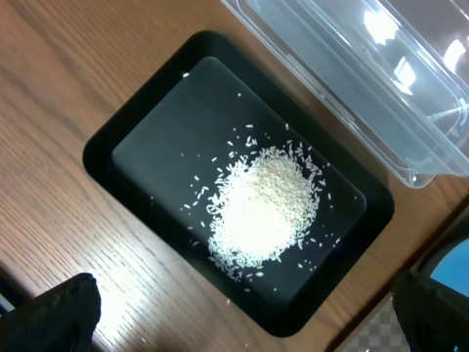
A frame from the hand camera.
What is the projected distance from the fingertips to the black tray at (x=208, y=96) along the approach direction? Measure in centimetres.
28.1 cm
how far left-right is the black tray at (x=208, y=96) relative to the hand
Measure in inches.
1.6 in left
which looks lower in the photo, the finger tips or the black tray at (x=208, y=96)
the finger tips
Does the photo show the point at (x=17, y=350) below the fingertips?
yes
